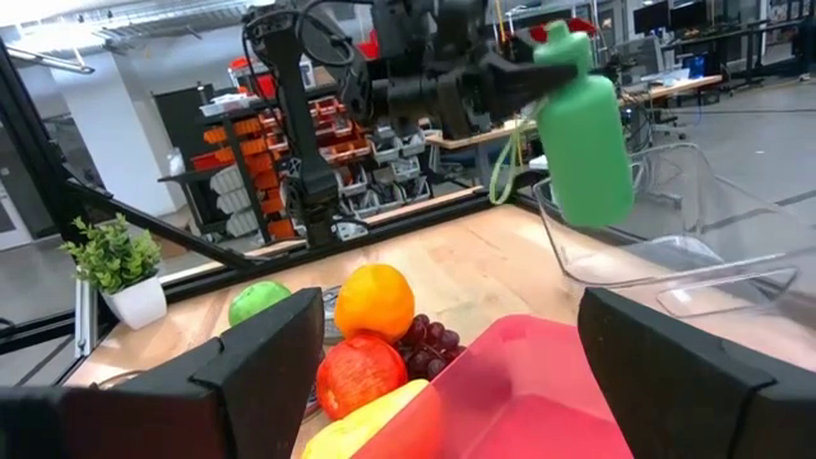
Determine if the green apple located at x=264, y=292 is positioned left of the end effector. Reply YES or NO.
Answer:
YES
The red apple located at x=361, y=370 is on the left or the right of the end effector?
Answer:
Left.
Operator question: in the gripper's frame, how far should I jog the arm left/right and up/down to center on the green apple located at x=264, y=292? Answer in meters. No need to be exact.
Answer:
Shift 0.18 m left and 0.17 m down.
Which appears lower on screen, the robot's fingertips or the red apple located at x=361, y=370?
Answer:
In the photo, the red apple located at x=361, y=370 appears lower than the robot's fingertips.
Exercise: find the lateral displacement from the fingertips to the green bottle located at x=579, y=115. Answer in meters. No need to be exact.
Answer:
I'd say 0.14 m right.
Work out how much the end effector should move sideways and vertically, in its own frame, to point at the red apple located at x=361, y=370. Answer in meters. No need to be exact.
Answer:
You'd move 0.05 m left and 0.15 m down.
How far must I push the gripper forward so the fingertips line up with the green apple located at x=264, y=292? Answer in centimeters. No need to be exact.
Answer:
Something like 32 cm.
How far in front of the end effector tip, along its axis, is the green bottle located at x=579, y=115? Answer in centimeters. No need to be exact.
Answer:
Around 28 cm forward.
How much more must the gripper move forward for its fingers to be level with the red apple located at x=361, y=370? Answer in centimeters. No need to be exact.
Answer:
Close to 15 cm.
